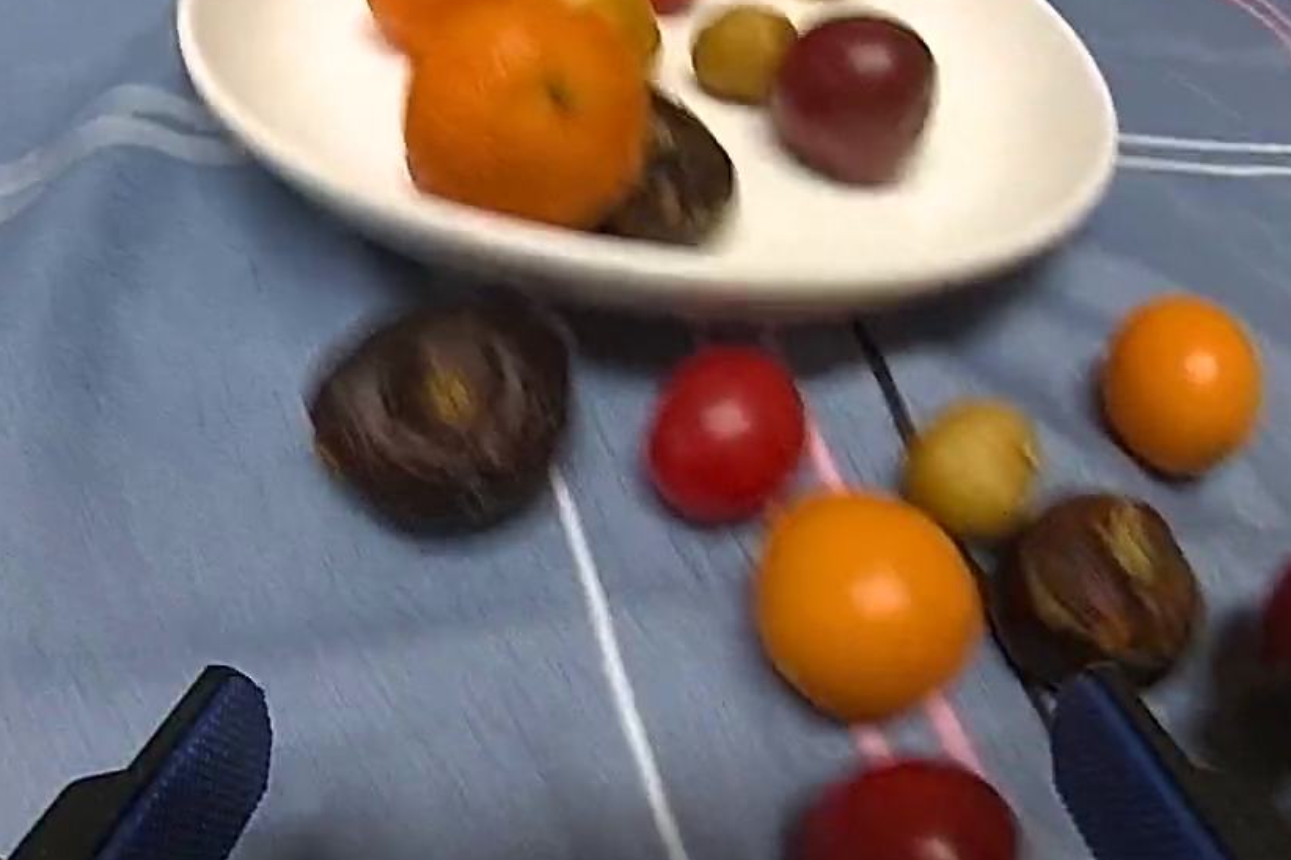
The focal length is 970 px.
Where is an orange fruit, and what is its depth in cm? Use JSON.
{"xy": [528, 110], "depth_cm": 15.3}
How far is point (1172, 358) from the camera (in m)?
0.183
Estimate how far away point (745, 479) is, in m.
0.164
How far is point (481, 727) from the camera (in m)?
0.144
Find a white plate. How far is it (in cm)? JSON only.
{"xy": [283, 54], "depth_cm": 23.1}
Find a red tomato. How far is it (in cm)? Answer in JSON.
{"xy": [729, 415], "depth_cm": 16.3}
